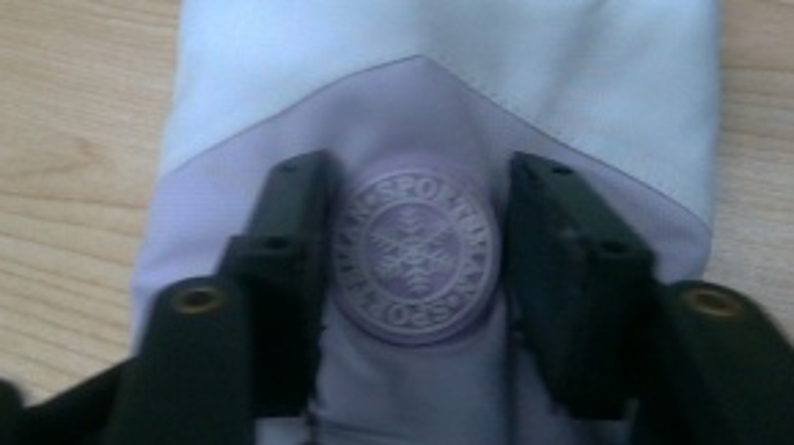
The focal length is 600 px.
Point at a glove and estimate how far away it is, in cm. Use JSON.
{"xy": [451, 6], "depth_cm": 9.4}
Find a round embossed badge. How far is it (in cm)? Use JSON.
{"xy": [413, 243], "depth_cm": 9.1}
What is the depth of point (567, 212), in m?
0.077
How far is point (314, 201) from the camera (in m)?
0.082
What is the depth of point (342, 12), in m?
0.095
